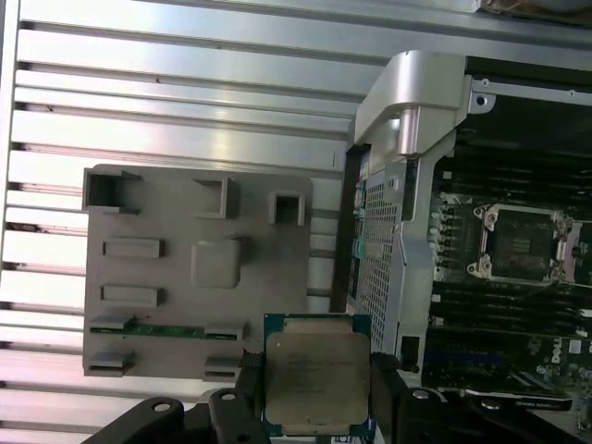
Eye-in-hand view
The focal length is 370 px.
> For this image, determine the depth of the socket seen at (517, 242).
Approx. 35.6 centimetres.
> Camera-to-cpu seen at (317, 379) range?
Approx. 14.9 centimetres.
> Give the depth of the long green circuit strip seen at (157, 329) relative to the camera.
Approx. 35.1 centimetres.
> Check if the spot at (97, 15) is closer to camera than the spot at (506, 389). Reply YES or NO.
NO.
> Compute the depth of the grey holder tray seen at (175, 223) in camera coordinates.
Approx. 35.7 centimetres.
> distance camera the spot at (561, 345)
Approx. 36.2 centimetres.
